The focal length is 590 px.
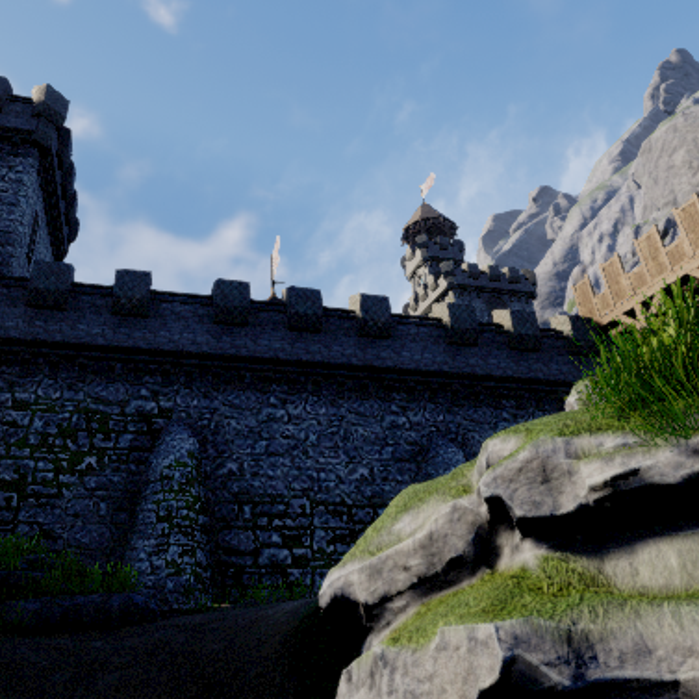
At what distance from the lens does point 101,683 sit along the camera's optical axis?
33.4 ft

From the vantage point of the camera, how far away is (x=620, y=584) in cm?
498

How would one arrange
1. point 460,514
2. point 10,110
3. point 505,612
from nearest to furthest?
1. point 505,612
2. point 460,514
3. point 10,110

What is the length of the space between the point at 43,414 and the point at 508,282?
57649 mm

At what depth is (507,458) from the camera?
5.78 m

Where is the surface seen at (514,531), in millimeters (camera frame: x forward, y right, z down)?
(5798, 1459, 1640)

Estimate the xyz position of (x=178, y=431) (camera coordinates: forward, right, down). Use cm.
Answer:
(2035, -604, 283)

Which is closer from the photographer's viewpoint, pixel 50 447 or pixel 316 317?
pixel 50 447

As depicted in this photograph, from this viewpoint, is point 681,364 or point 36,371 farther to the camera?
point 36,371

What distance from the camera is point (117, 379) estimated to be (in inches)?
826

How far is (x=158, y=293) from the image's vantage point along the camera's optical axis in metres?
22.4

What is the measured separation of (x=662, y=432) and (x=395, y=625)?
3.12 metres

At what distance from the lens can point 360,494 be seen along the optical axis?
22561 mm

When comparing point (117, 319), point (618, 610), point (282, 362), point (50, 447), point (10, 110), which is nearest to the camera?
point (618, 610)

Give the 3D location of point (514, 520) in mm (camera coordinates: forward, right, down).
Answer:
(5562, 1401, 1478)

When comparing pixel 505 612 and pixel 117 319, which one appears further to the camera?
pixel 117 319

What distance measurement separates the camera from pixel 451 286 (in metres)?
66.3

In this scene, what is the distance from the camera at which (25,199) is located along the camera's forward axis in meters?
24.6

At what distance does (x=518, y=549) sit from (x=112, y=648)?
370 inches

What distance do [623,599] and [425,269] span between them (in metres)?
75.7

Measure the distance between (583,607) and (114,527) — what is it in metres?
17.8

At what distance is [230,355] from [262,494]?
17.2ft

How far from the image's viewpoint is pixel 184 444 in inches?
788
